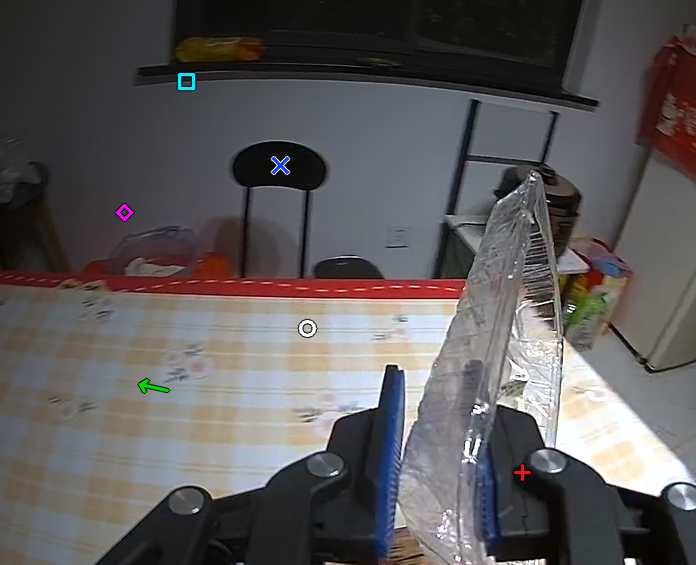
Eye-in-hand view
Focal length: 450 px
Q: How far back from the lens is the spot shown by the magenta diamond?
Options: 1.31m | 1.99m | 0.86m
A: 1.31m
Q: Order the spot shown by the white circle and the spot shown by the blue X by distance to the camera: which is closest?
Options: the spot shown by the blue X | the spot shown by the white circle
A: the spot shown by the white circle
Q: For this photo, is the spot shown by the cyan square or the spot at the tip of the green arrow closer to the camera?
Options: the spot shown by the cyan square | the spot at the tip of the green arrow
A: the spot at the tip of the green arrow
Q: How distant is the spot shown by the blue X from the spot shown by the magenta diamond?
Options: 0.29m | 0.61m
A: 0.61m
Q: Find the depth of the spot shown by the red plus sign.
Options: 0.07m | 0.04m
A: 0.07m
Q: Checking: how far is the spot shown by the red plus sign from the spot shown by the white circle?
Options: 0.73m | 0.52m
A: 0.52m
